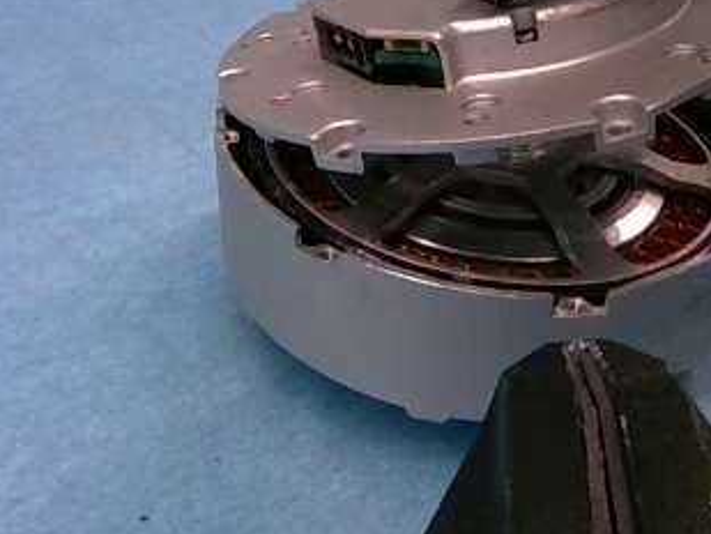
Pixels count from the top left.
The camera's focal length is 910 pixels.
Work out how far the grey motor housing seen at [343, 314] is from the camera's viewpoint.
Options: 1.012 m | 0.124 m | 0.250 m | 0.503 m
0.124 m
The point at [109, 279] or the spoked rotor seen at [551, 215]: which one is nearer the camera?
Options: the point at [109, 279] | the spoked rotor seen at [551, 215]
the spoked rotor seen at [551, 215]
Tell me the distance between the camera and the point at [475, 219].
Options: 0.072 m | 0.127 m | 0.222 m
0.127 m
